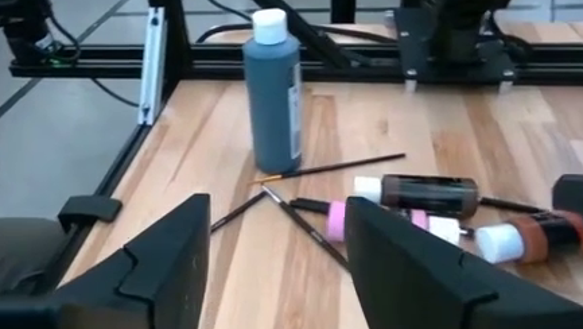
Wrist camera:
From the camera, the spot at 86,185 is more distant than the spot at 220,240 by 49 inches.
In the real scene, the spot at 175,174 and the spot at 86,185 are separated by 54 inches, point to point.
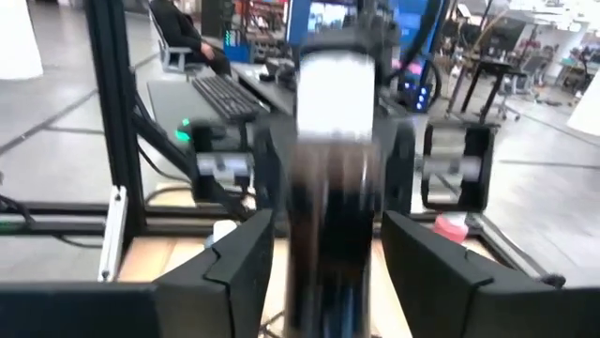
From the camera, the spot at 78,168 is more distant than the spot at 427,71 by 53 inches.
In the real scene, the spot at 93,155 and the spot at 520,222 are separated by 135 inches, point to point.
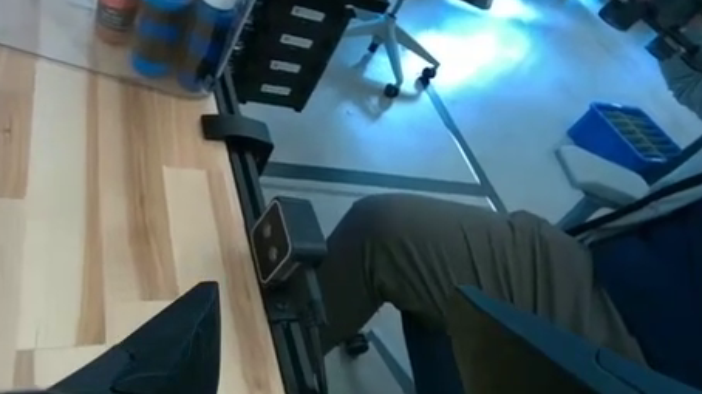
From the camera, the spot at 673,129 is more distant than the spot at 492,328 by 139 inches.
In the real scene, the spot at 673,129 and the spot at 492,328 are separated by 165 inches, point to point.
